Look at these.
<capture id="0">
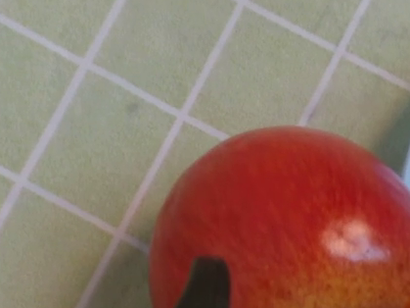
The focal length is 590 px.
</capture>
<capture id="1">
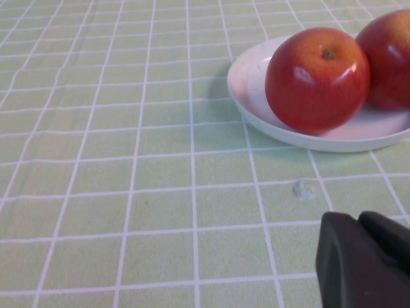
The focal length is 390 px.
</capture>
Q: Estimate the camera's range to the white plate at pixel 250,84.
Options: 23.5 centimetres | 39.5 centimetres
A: 39.5 centimetres
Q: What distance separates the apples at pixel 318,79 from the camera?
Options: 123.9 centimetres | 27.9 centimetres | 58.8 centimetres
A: 27.9 centimetres
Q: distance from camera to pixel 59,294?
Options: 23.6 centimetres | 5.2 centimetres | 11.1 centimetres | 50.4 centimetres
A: 23.6 centimetres
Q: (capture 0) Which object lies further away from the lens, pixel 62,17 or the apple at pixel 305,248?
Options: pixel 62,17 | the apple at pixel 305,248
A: pixel 62,17
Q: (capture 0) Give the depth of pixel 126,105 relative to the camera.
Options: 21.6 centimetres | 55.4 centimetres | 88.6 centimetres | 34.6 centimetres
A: 21.6 centimetres
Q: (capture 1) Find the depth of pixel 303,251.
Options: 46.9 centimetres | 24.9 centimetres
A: 24.9 centimetres
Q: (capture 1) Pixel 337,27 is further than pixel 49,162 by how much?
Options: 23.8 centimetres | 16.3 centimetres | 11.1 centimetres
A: 16.3 centimetres
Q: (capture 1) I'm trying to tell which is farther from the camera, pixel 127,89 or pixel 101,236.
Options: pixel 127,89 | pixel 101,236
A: pixel 127,89
